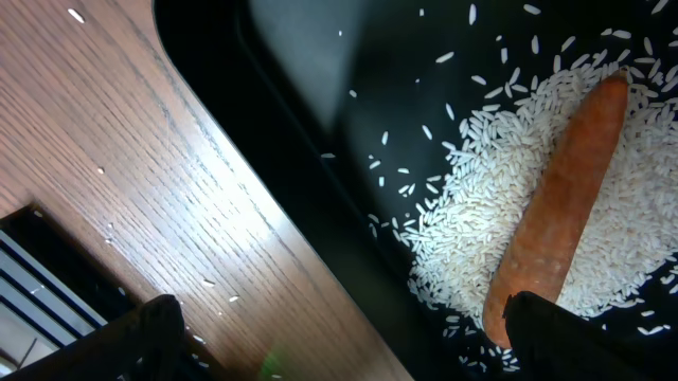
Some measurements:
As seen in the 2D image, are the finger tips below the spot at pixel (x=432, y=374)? no
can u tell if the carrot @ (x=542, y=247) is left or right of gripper right
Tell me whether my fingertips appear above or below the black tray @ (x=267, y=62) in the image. below
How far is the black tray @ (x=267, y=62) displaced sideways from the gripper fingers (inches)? 1.2 inches left
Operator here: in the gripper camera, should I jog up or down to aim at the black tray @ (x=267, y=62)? up
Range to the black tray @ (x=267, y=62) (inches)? about 5.7 inches
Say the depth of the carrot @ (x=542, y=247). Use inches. about 5.6 inches
